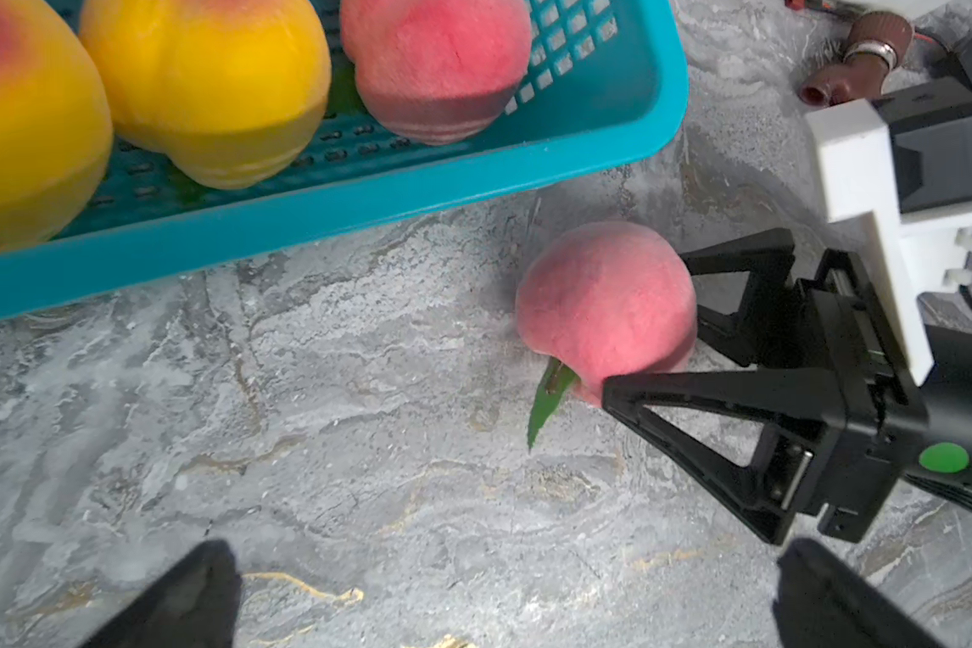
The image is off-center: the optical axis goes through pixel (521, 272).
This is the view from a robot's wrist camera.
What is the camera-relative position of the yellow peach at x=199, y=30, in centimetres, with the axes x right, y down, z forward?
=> (-9.6, -6.4, 17.6)
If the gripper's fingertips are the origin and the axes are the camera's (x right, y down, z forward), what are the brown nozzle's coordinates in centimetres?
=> (22.3, -15.7, 28.0)
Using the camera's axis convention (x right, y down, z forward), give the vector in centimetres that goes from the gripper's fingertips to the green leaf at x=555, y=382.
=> (1.9, 0.4, 15.7)
